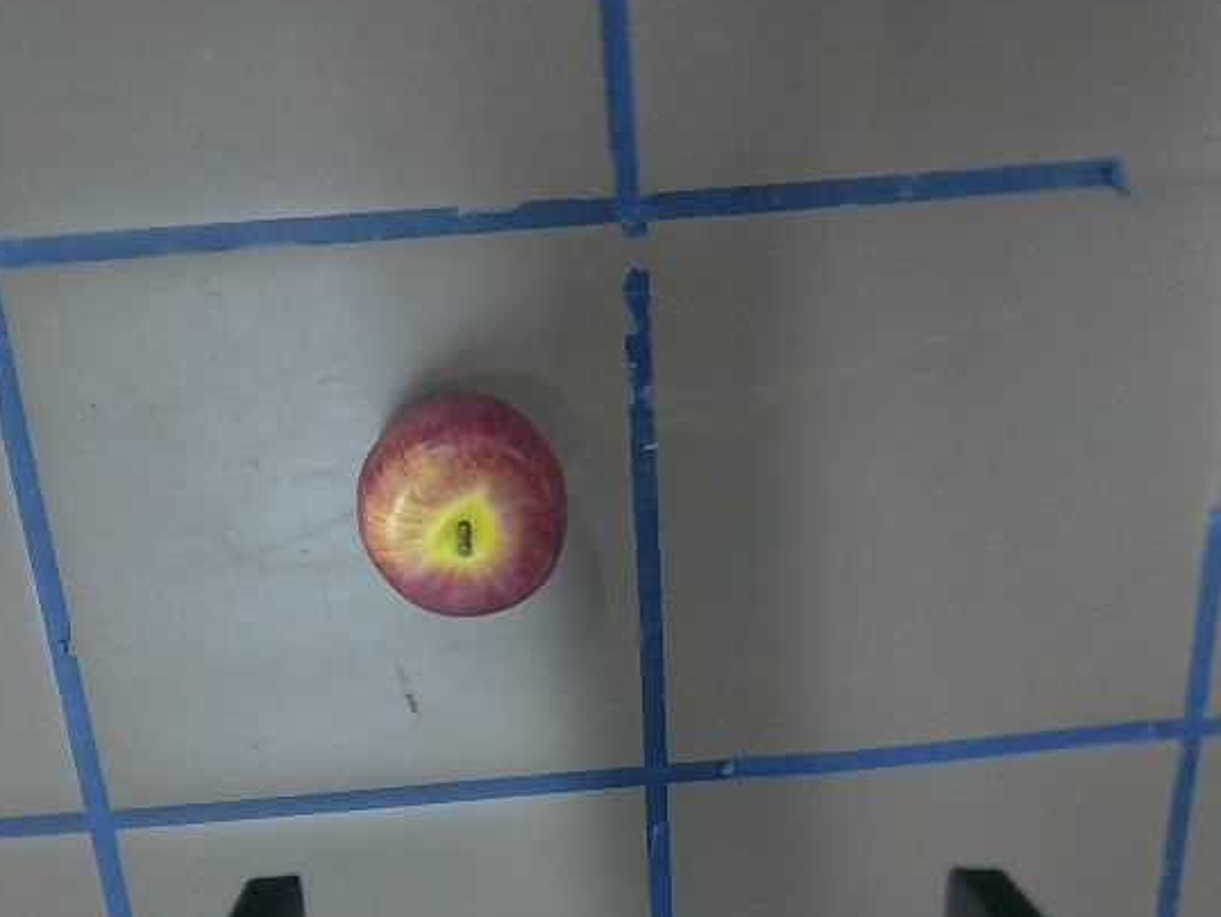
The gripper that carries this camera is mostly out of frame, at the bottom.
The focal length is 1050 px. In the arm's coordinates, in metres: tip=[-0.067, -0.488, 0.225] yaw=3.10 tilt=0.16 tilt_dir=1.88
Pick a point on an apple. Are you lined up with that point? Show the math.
Apple: pixel (464, 491)
Going straight down, the gripper lands at: (543, 529)
Offset right in the picture ≈ -0.026 m
Offset up in the picture ≈ 0.015 m
Picture right, in the arm's axes = (cos(yaw), sin(yaw)) = (cos(3.10), sin(3.10)) = (-0.999, 0.042)
Picture up, in the arm's axes = (-sin(yaw), cos(yaw)) = (-0.042, -0.999)
Move = offset right * picture right + offset up * picture up = -0.026 * (-0.999, 0.042) + 0.015 * (-0.042, -0.999) = (0.025, -0.016) m
Target = tip + move = (-0.067, -0.488) + (0.025, -0.016) = (-0.042, -0.504) m
Distance to move = sqrt(0.025^2 + (-0.016)^2) = 0.030 m
Lined up (within 0.02 m)? 0.030 >= 0.02, so no
